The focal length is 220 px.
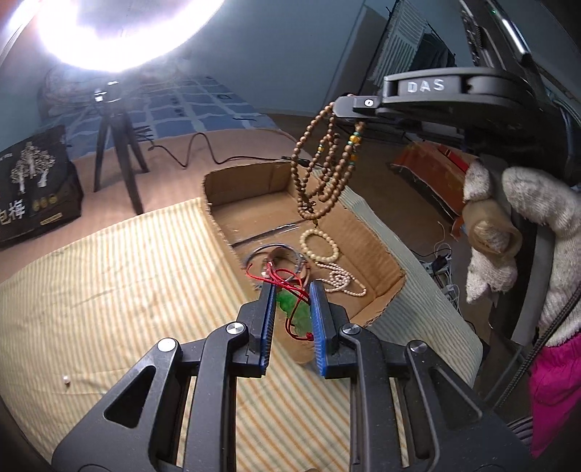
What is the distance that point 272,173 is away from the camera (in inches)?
14.15

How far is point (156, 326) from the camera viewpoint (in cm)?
19.0

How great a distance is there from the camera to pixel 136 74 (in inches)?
24.74

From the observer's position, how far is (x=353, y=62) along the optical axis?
5.425 ft

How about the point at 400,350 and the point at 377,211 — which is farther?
the point at 377,211

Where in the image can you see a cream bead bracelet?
(320, 245)

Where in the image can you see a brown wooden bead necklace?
(323, 171)

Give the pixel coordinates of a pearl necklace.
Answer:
(343,281)

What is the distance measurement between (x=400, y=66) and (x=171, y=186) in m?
2.129

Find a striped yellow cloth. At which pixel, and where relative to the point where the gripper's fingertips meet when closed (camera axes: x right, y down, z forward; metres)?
[109,261], offset (-0.232, 0.006, 0.084)

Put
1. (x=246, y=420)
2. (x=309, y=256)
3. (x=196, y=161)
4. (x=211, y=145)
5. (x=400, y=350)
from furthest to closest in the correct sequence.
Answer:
(x=211, y=145) → (x=196, y=161) → (x=309, y=256) → (x=246, y=420) → (x=400, y=350)

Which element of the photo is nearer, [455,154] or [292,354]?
[292,354]

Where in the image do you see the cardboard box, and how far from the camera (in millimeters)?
(375, 241), 290 millimeters

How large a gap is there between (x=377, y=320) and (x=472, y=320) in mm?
1000

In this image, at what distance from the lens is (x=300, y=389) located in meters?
0.191

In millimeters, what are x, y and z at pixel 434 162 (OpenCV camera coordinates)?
(995, -472, 1282)

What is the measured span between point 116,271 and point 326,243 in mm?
300

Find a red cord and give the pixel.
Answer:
(291, 319)

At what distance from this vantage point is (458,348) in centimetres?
26.5

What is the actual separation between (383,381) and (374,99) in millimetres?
155

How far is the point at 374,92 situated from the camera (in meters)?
1.808

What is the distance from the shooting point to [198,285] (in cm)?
24.0

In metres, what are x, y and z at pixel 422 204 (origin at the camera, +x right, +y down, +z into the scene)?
(0.894, -0.170, 1.336)
